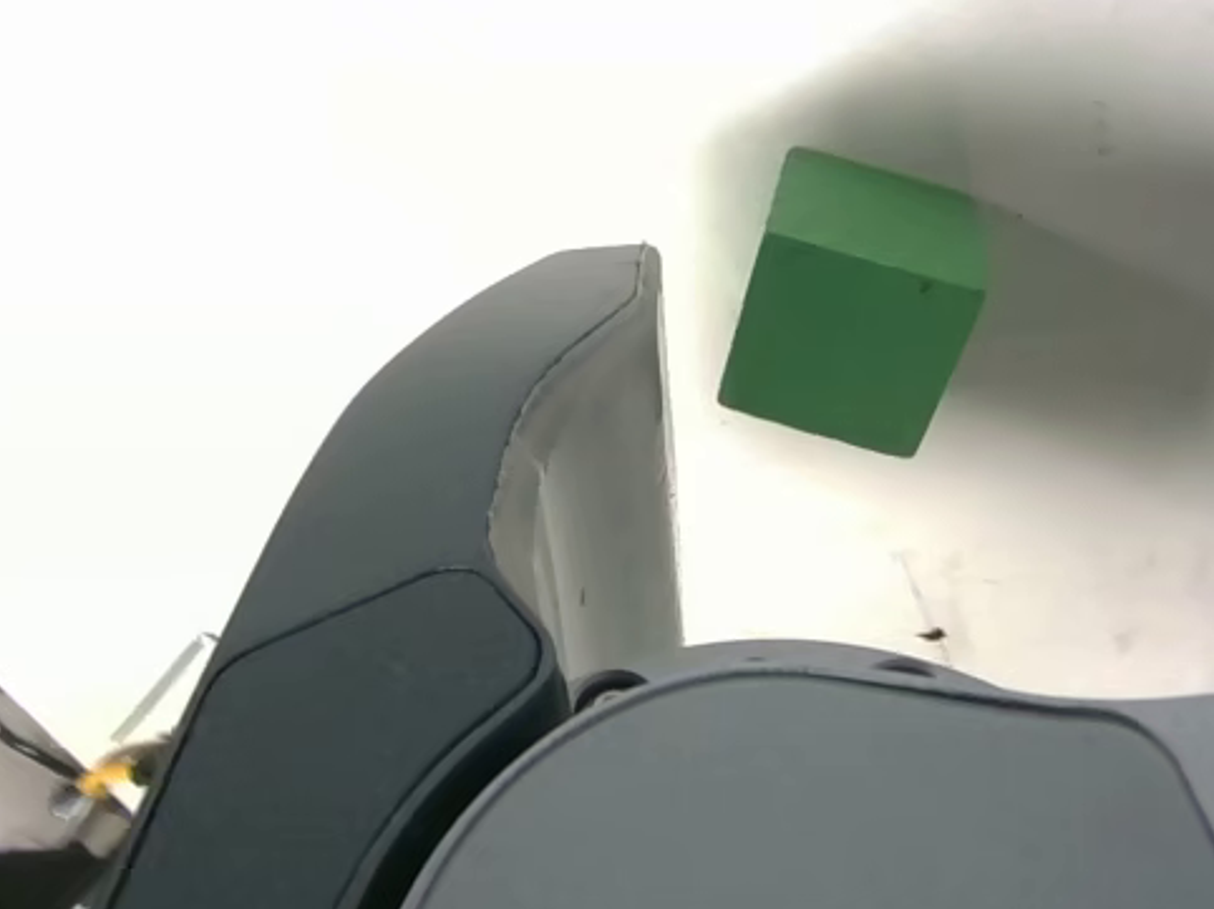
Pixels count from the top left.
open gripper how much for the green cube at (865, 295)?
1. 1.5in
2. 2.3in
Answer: 1
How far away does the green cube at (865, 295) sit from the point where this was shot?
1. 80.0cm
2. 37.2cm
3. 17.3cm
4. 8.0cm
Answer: 3
